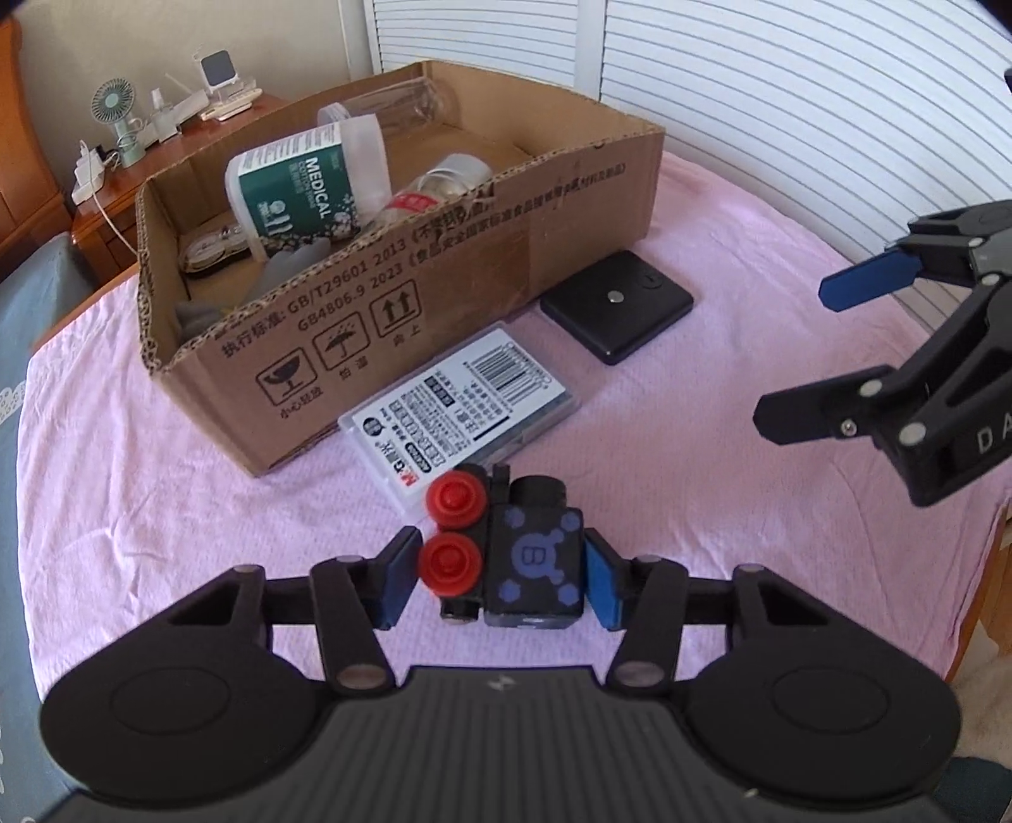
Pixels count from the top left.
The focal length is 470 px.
Query: In terms of the image's left and right, which way does the printed label at x=437, y=418 go to reach the cardboard box at x=269, y=381?
Result: left
Query: If you use the pink cloth at x=131, y=509 as a reference, is the printed label at x=437, y=418 on the left or the right in the photo?
Result: right
Query: Tell me if the pink cloth at x=131, y=509 is up or down from the cardboard box at x=269, y=381 in this photo.
Result: down
